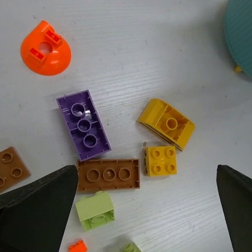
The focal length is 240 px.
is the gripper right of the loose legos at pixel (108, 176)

Yes

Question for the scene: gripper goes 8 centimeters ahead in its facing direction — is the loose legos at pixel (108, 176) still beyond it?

No

